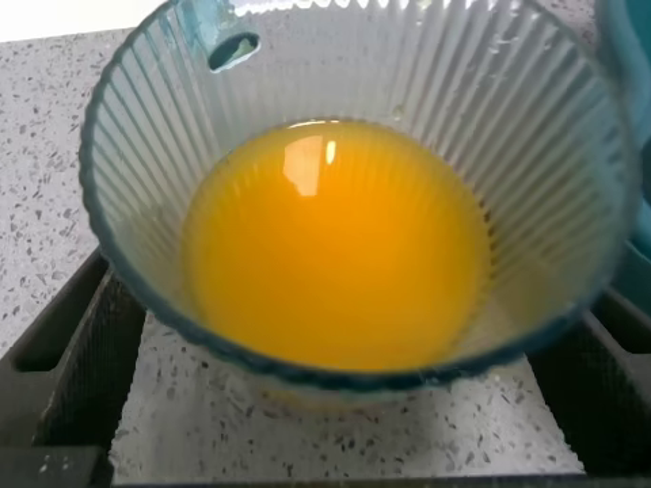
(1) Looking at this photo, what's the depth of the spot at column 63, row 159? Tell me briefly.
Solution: From the viewpoint of this photo, the spot at column 63, row 159 is 0.191 meters away.
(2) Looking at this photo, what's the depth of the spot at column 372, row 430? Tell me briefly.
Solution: From the viewpoint of this photo, the spot at column 372, row 430 is 0.148 meters away.
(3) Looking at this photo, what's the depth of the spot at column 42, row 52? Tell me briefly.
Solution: From the viewpoint of this photo, the spot at column 42, row 52 is 0.221 meters away.
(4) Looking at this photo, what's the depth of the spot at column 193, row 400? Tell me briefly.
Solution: From the viewpoint of this photo, the spot at column 193, row 400 is 0.149 meters away.
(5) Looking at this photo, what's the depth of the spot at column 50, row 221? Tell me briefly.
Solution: From the viewpoint of this photo, the spot at column 50, row 221 is 0.177 meters away.
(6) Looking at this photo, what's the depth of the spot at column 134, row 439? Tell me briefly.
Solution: From the viewpoint of this photo, the spot at column 134, row 439 is 0.142 meters away.
